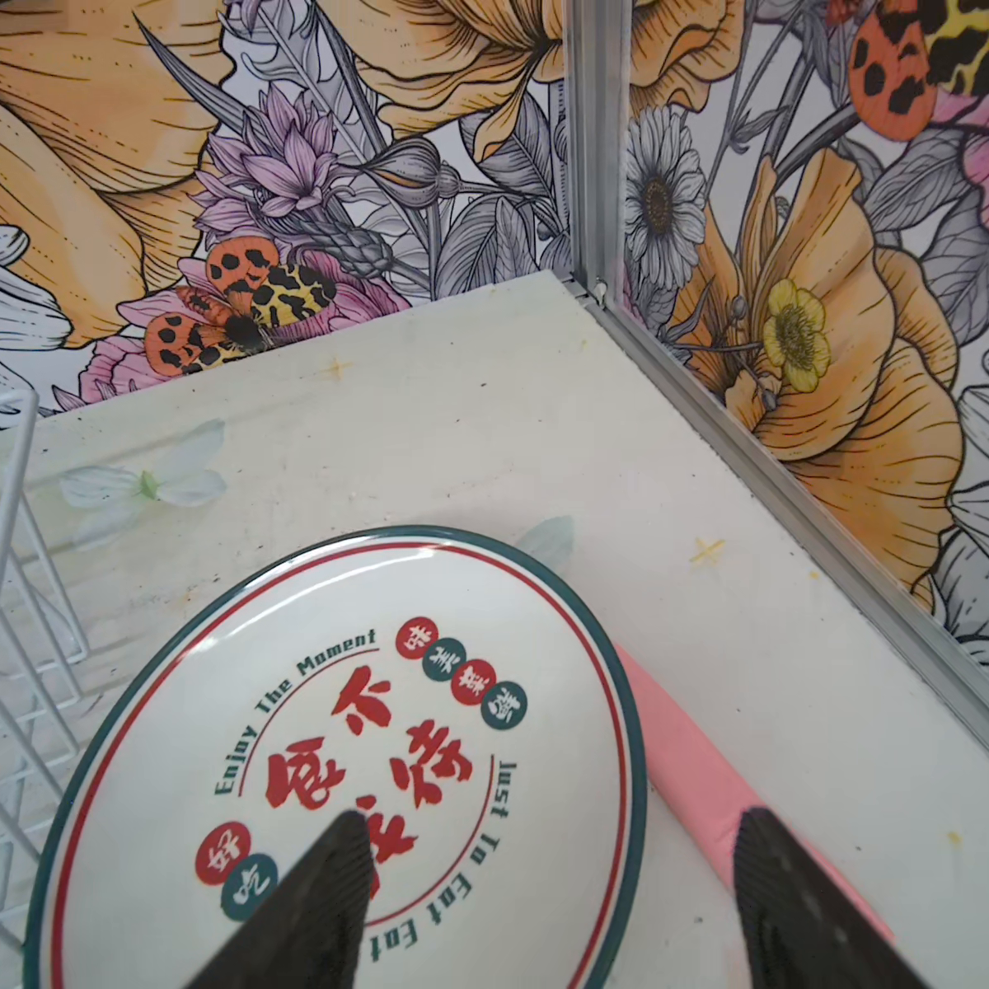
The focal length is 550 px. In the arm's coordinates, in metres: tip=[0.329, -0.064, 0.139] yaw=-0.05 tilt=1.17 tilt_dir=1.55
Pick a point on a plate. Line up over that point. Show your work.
Plate: pixel (400, 677)
Spot straight below the gripper: (571, 923)
Error right in the image ≈ -0.068 m
Error up in the image ≈ 0.081 m
Image right, in the arm's axes = (cos(yaw), sin(yaw)) = (cos(-0.05), sin(-0.05)) = (0.999, -0.050)
Image up, in the arm's axes = (-sin(yaw), cos(yaw)) = (0.050, 0.999)
Move = error right × image right + error up × image up = -0.068 × (0.999, -0.050) + 0.081 × (0.050, 0.999) = (-0.064, 0.084) m
Goal = tip + move = (0.329, -0.064) + (-0.064, 0.084) = (0.265, 0.020) m
Length of the move = √((-0.064)² + 0.084²) = 0.106 m
Already lined up (within 0.02 m)? 0.106 ≥ 0.02, so no
